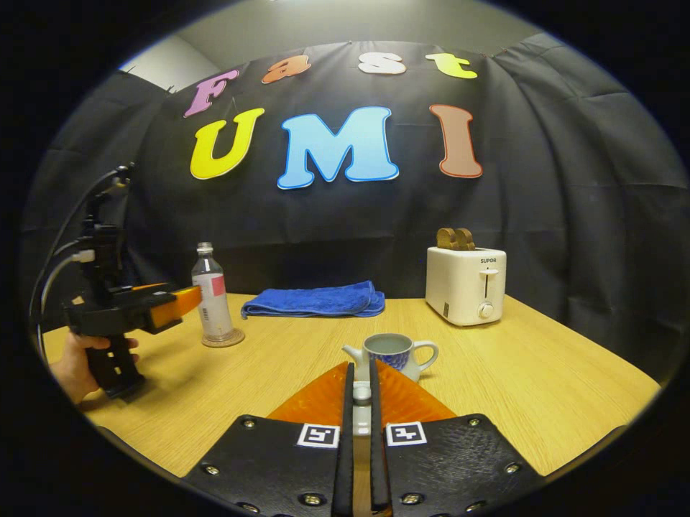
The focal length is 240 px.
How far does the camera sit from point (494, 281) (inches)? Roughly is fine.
14 inches
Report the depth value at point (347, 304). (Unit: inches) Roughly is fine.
21 inches
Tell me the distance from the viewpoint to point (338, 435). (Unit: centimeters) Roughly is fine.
6 centimeters
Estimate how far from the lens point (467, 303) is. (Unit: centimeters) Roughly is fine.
38 centimeters
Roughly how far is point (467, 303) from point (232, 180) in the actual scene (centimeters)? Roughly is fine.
77 centimeters
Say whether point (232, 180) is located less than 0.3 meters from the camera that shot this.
nope
